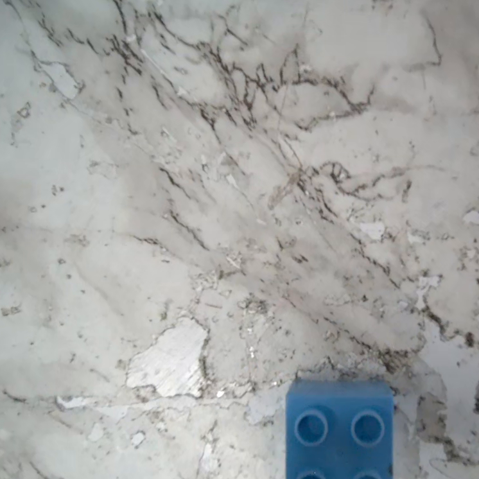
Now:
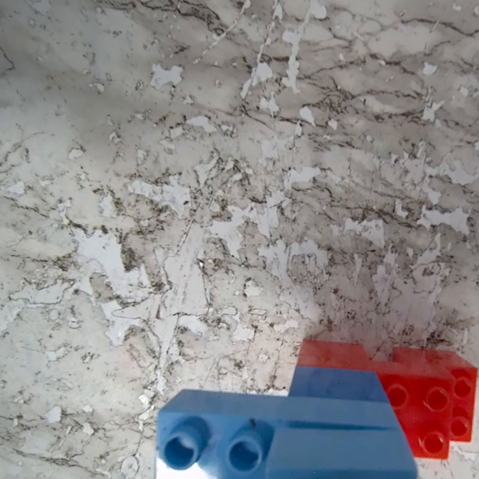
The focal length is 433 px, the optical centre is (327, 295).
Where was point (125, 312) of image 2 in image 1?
[449, 467]
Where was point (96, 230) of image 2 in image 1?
[458, 336]
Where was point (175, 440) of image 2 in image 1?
moved
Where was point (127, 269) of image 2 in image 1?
[478, 409]
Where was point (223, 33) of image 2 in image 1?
out of view
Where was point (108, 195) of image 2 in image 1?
out of view
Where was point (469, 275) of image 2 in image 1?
out of view
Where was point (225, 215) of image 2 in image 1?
out of view
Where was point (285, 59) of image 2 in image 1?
out of view
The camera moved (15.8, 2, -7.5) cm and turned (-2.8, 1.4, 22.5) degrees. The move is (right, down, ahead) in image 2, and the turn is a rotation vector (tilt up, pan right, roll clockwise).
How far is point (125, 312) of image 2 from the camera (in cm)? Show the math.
Same point in image 1: (449, 467)
Lens distortion: small, but non-square pixels can throw off triangulation
Estimated depth ≈ 22.3 cm
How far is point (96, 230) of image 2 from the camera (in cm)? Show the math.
Same point in image 1: (458, 336)
Lens distortion: small
With the camera's turn undone = (458, 336) rotated by (2.8, -1.4, -22.5) degrees = (448, 264)
Disparity in x = 448 - 96 = 352 px
Pixels from centre = 448 - 327 = 121 px
Depth = (focal length × move right - pixels from centre × move ahead) / disparity = (433 × 15.8 - 121 × (-7.5)) / 352 = (6841.4 - (-907.5)) / 352 = 7748.9 / 352 = 22.0 cm
